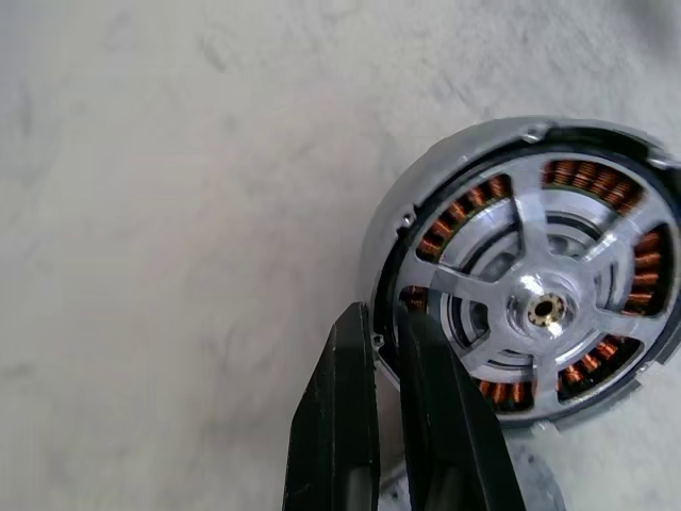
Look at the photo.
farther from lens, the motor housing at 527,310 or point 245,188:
Point 245,188.
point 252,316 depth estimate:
0.120 m.
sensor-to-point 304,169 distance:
0.128 m.
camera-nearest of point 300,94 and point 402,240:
Point 402,240.
